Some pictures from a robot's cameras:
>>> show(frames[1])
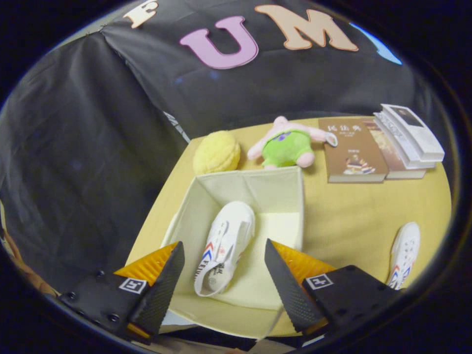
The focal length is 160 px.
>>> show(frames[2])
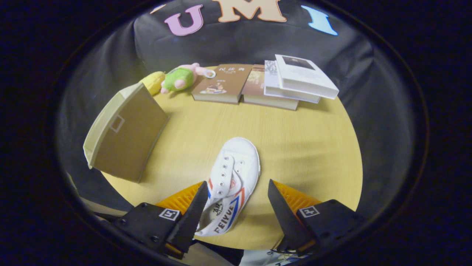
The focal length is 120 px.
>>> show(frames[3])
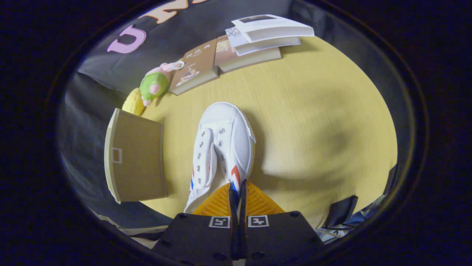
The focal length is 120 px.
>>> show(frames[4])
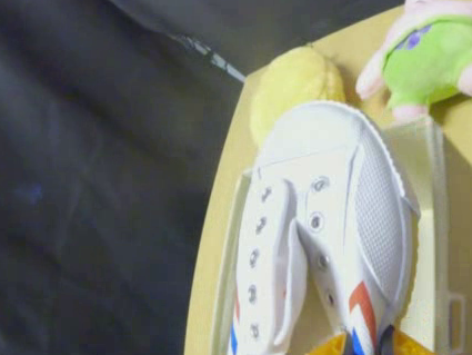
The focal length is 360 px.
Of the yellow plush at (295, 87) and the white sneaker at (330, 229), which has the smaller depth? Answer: The white sneaker.
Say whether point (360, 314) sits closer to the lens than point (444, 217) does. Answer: Yep.
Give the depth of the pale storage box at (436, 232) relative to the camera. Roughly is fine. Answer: 7 inches.
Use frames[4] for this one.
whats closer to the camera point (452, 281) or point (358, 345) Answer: Point (358, 345).
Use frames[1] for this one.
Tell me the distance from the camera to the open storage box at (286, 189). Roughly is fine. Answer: 11 inches.
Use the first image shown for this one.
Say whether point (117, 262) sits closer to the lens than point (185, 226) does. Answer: Nope.
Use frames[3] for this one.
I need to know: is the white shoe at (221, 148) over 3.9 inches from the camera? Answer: Yep.
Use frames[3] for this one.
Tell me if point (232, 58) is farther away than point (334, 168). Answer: Yep.
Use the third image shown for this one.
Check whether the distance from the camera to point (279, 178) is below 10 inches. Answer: Yep.
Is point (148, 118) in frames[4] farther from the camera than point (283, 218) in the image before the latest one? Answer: Yep.
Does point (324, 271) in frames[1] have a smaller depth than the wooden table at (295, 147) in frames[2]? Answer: Yep.
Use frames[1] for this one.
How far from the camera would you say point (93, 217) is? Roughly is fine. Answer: 19 inches.
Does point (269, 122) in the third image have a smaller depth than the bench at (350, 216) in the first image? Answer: Yep.
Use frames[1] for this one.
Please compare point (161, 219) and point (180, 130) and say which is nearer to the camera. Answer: Point (161, 219).
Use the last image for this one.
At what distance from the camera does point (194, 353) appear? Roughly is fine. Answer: 26 inches.
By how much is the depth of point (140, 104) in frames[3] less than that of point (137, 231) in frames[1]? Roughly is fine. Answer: 10 inches.
